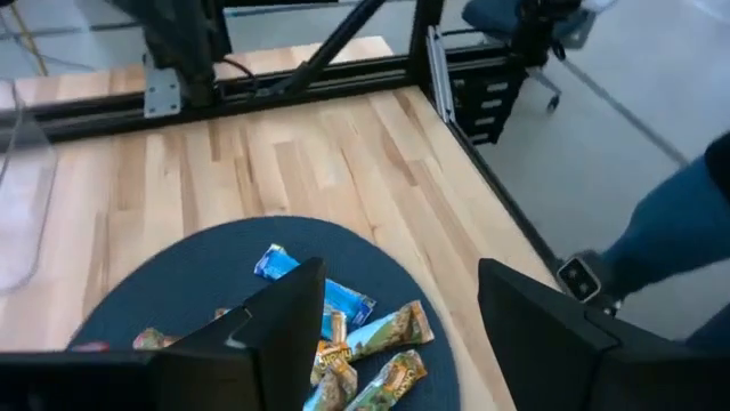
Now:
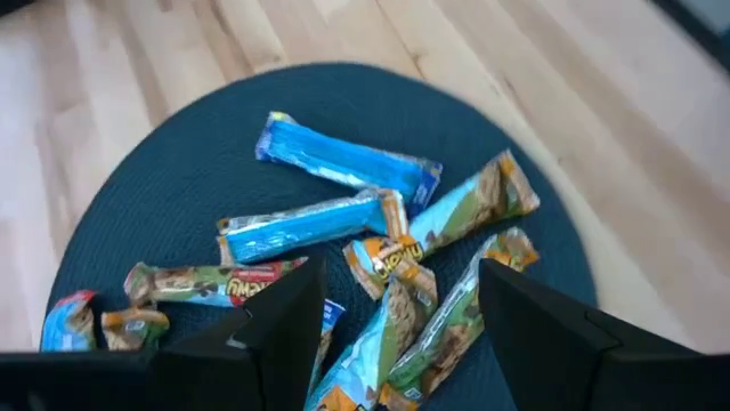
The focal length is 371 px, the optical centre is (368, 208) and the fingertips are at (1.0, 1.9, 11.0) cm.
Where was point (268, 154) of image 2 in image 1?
[263, 271]
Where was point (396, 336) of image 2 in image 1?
[324, 409]
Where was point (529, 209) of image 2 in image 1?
[426, 340]
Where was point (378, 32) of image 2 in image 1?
[352, 206]
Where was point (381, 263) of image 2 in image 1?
[323, 358]
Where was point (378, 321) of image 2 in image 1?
[313, 398]
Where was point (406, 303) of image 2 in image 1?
[334, 388]
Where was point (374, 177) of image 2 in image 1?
[331, 300]
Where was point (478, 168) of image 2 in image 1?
[397, 307]
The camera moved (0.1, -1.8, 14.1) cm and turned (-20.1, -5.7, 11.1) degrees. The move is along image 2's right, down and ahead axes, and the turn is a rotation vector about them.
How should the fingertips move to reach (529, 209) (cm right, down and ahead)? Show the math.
In image 1: (426, 340)
Lens distortion: small
With the camera's turn undone = (426, 340) rotated by (20.1, 5.7, -11.1) degrees = (472, 190)
Disparity in x = 472 - 529 = -57 px
Pixels from centre = 472 - 368 = 104 px
Depth = (focal length * move right - pixels from centre * move ahead) / disparity = (371 * 0.1 - 104 * 14.1) / (-57) = (37.1 - 1466.4) / (-57) = -1429.3 / (-57) = 25.1 cm
Right of the camera = (x - centre x) * depth / focal length = (529 - 368) * 25.1 / 371 = 10.9 cm
Down from the camera = (y - centre y) * depth / focal length = (209 - 208) * 25.1 / 371 = 0.1 cm
From the fingertips = (right, down, depth) - fingertips = (10.9, 0.1, 25.1) - (1.0, 1.9, 11.0) = (9.9, -1.8, 14.1) cm
Is that point where the fingertips would close? no
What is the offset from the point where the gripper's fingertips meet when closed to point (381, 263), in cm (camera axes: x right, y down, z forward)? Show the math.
In image 1: (323, 358)
Lens distortion: small
With the camera's turn undone = (323, 358) rotated by (20.1, 5.7, -11.1) degrees = (378, 223)
Disparity in y = 223 - 263 = -40 px
Pixels from centre = 223 - 208 = 15 px
Depth = (focal length * move down - pixels from centre * move ahead) / disparity = (371 * (-1.8) - 15 * 14.1) / (-40) = (-667.8 - 211.5) / (-40) = -879.3 / (-40) = 22.0 cm
Right of the camera = (x - centre x) * depth / focal length = (381 - 368) * 22.0 / 371 = 0.8 cm
Down from the camera = (y - centre y) * depth / focal length = (263 - 208) * 22.0 / 371 = 3.3 cm
From the fingertips = (right, down, depth) - fingertips = (0.8, 3.3, 22.0) - (1.0, 1.9, 11.0) = (-0.2, 1.4, 11.0) cm
Is that point where the fingertips would close? no
